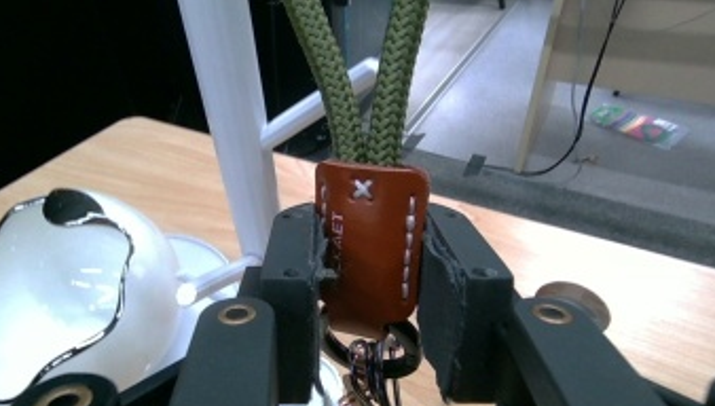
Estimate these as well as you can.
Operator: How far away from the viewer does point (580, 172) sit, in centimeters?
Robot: about 162.0 centimetres
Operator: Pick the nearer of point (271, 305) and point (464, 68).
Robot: point (271, 305)
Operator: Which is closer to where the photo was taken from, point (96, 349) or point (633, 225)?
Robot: point (96, 349)
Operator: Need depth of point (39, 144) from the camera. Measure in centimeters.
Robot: about 108.6 centimetres
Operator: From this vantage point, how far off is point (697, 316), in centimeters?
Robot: about 32.9 centimetres
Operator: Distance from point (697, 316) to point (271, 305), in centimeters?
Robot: about 36.1 centimetres
